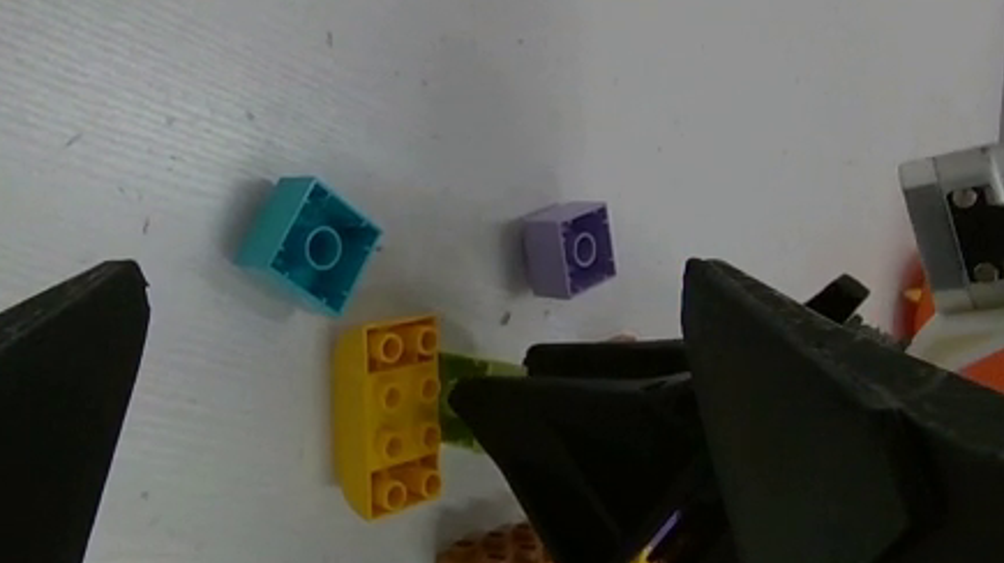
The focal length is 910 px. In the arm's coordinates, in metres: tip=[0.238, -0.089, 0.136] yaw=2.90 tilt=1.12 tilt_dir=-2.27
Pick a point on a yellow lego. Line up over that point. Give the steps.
Yellow lego: at (386, 381)
Where the gripper would land: (99, 261)
Gap right in the image ≈ 0.087 m
Gap up in the image ≈ -0.040 m
Image right, in the arm's axes = (cos(yaw), sin(yaw)) = (cos(2.90), sin(2.90)) = (-0.971, 0.239)
Image up, in the arm's axes = (-sin(yaw), cos(yaw)) = (-0.239, -0.971)
Move = gap right × image right + gap up × image up = 0.087 × (-0.971, 0.239) + (-0.040) × (-0.239, -0.971) = (-0.075, 0.060) m
Target = tip + move = (0.238, -0.089) + (-0.075, 0.060) = (0.163, -0.029) m
Distance to move = √((-0.075)² + 0.060²) = 0.096 m
Lined up already (within 0.02 m)? 0.096 ≥ 0.02, so no
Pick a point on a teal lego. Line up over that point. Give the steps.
Teal lego: at (310, 243)
Where the gripper would land: (99, 261)
Gap right in the image ≈ 0.061 m
Gap up in the image ≈ 0.005 m
Image right, in the arm's axes = (cos(yaw), sin(yaw)) = (cos(2.90), sin(2.90)) = (-0.971, 0.239)
Image up, in the arm's axes = (-sin(yaw), cos(yaw)) = (-0.239, -0.971)
Move = gap right × image right + gap up × image up = 0.061 × (-0.971, 0.239) + 0.005 × (-0.239, -0.971) = (-0.060, 0.010) m
Target = tip + move = (0.238, -0.089) + (-0.060, 0.010) = (0.178, -0.079) m
Distance to move = √((-0.060)² + 0.010²) = 0.061 m
Lined up already (within 0.02 m)? 0.061 ≥ 0.02, so no
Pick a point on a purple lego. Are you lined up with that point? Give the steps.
Purple lego: at (566, 236)
Where the gripper would land: (99, 261)
Gap right in the image ≈ 0.179 m
Gap up in the image ≈ 0.006 m
Image right, in the arm's axes = (cos(yaw), sin(yaw)) = (cos(2.90), sin(2.90)) = (-0.971, 0.239)
Image up, in the arm's axes = (-sin(yaw), cos(yaw)) = (-0.239, -0.971)
Move = gap right × image right + gap up × image up = 0.179 × (-0.971, 0.239) + 0.006 × (-0.239, -0.971) = (-0.175, 0.037) m
Target = tip + move = (0.238, -0.089) + (-0.175, 0.037) = (0.063, -0.052) m
Distance to move = √((-0.175)² + 0.037²) = 0.179 m
Lined up (within 0.02 m)? 0.179 ≥ 0.02, so no
